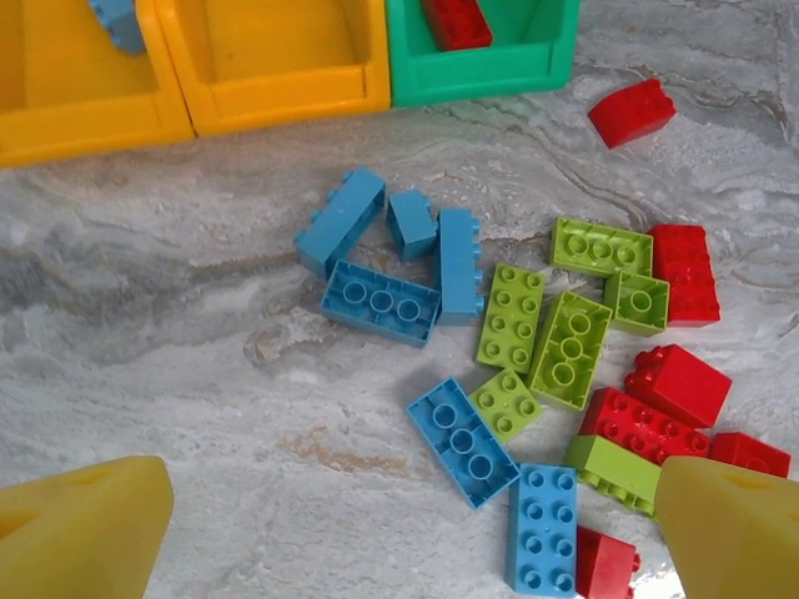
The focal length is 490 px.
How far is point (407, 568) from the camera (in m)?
0.261
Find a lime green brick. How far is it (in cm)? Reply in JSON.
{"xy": [517, 287], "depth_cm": 30.1}
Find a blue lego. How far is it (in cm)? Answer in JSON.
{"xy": [333, 231], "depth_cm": 27.8}
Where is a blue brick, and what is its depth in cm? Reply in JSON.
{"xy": [481, 468], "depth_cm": 26.2}
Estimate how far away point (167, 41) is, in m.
0.260
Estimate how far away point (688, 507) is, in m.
0.083
